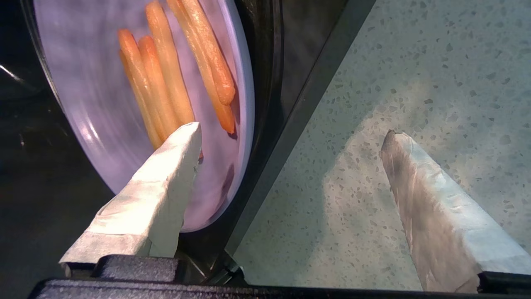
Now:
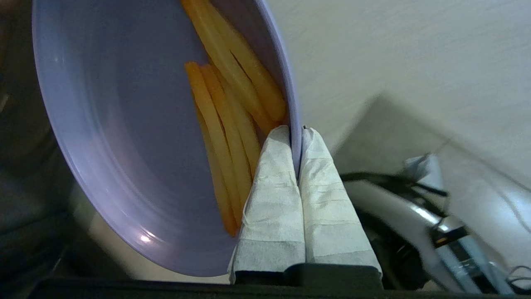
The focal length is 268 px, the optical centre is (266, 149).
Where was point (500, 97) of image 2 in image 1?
out of view
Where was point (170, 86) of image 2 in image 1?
out of view
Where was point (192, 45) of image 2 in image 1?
out of view
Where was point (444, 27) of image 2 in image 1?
out of view
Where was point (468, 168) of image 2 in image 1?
out of view
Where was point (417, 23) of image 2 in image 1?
out of view
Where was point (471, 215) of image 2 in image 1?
out of view
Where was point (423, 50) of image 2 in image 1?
out of view
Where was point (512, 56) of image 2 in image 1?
out of view
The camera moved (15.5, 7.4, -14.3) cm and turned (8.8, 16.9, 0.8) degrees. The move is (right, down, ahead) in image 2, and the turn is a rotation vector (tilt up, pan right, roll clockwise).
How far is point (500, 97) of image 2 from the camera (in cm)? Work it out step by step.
Match in image 1: out of view, so can't triangulate
Depth by eye ≈ 21.1 cm
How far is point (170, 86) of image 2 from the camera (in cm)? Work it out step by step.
Match in image 1: out of view, so can't triangulate
Depth by eye ≈ 18.1 cm
